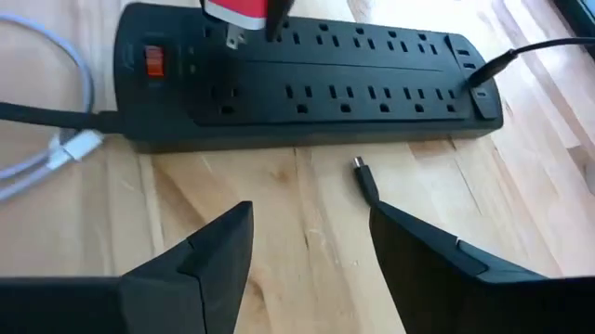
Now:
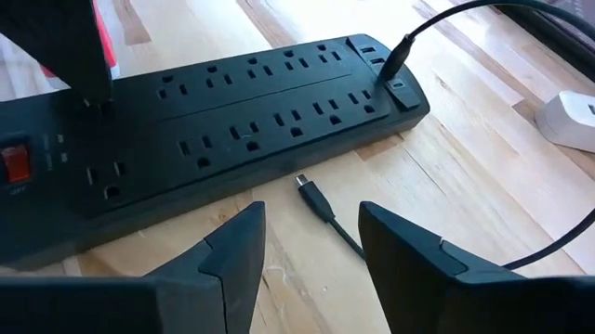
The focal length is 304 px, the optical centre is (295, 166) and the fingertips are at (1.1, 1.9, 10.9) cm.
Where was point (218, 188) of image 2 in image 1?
[303, 136]
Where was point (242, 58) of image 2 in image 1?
[351, 26]
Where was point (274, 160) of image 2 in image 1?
[360, 126]
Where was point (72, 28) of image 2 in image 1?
out of view
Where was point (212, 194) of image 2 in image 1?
[296, 141]
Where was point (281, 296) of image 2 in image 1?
[317, 257]
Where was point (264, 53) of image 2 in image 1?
[371, 26]
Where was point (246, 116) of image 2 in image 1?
[345, 80]
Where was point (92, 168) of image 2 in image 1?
[213, 85]
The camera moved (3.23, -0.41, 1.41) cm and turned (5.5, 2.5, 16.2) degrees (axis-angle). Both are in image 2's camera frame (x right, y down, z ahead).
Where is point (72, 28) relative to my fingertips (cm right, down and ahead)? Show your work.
Match in image 1: out of view, so can't triangulate
Depth by eye ≈ 12.9 cm
Right of the camera = (x − centre x) × depth / focal length = (72 − 295) × 12.9 / 304 = -9.5 cm
Down from the camera = (y − centre y) × depth / focal length = (28 − 166) × 12.9 / 304 = -5.9 cm
From the fingertips = (right, down, depth) − fingertips = (-9.5, -5.9, 12.9) − (1.1, 1.9, 10.9) = (-10.6, -7.8, 2.0) cm
If I closed now, would that point be between the fingertips? no
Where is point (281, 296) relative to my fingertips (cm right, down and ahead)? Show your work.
Match in image 1: (317, 257)
Lens distortion: small
Corrected for the turn = (317, 257) rotated by (-5.5, -2.5, -16.2) degrees = (334, 281)
Shift in x = 334 − 281 = 53 px
Pixels from centre = 334 − 295 = 39 px
Depth = (focal length × move right − pixels from centre × move ahead) / shift = (304 × 3.23 − 39 × 1.41) / 53 = (981.92 − 54.99) / 53 = 926.93 / 53 = 17.5 cm
Right of the camera = (x − centre x) × depth / focal length = (281 − 295) × 17.5 / 304 = -0.8 cm
Down from the camera = (y − centre y) × depth / focal length = (296 − 166) × 17.5 / 304 = 7.5 cm
From the fingertips = (right, down, depth) − fingertips = (-0.8, 7.5, 17.5) − (1.1, 1.9, 10.9) = (-1.9, 5.6, 6.6) cm
If I closed now, would that point be between the fingertips? no
